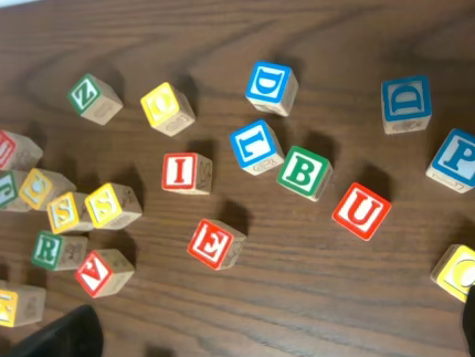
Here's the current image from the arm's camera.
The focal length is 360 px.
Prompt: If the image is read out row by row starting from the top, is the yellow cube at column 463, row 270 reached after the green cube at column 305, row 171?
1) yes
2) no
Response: 1)

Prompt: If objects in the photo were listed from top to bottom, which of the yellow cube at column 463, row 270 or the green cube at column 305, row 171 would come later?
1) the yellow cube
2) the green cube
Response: 1)

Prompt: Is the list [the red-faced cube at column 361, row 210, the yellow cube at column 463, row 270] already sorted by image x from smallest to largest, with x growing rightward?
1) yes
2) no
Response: 1)

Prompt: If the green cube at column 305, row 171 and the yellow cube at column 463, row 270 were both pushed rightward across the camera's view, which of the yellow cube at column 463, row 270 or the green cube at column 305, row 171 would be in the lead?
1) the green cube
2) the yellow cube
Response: 2)

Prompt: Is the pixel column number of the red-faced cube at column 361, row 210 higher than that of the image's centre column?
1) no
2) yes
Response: 2)

